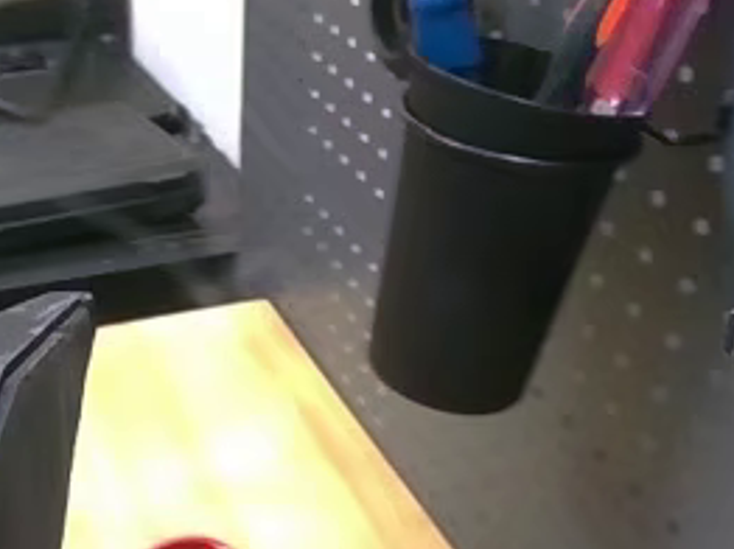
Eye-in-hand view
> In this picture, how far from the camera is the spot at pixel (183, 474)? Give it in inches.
~25.5 inches
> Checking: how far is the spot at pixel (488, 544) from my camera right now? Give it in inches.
~22.7 inches
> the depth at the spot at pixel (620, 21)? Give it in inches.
~14.2 inches
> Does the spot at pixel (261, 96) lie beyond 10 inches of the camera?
Yep
